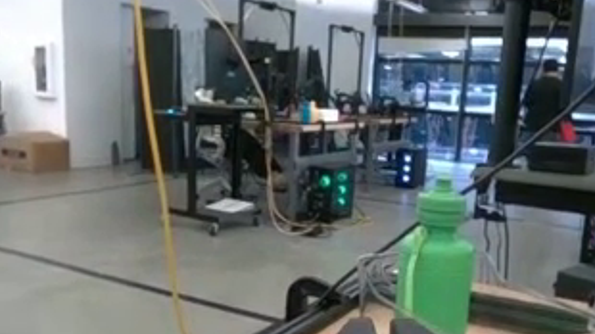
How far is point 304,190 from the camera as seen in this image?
4.667 metres

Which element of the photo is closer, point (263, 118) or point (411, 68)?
point (263, 118)

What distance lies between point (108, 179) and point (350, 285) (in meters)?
5.270

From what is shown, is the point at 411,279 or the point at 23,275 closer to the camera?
the point at 411,279

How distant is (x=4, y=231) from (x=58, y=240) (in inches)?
17.58

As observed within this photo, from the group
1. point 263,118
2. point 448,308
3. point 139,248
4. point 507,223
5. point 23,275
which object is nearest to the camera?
point 448,308

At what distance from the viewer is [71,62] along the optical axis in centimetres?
595.3

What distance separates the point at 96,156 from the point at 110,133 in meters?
0.271

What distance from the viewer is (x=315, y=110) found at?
4867 millimetres

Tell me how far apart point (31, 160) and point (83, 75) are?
3.045ft

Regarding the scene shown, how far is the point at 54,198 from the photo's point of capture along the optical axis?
5.181m

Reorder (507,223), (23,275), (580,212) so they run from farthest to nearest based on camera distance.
(23,275) > (507,223) > (580,212)

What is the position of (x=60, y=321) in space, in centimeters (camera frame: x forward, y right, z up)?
(271.7, -104.1, -68.2)

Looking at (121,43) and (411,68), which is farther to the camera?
(121,43)

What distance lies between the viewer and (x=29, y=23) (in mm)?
5974

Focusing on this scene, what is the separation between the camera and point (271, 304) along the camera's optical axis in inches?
117.21

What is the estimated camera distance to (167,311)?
2868 mm

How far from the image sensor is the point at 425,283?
58.3cm

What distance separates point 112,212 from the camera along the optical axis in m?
4.808

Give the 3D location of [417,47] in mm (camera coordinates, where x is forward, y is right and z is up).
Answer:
(5488, 1047, 1029)

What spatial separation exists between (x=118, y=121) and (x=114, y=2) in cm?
113.4

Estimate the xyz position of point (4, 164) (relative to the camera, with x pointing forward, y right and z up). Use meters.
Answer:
(5.934, -2.728, 0.014)

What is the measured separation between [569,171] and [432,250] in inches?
26.79
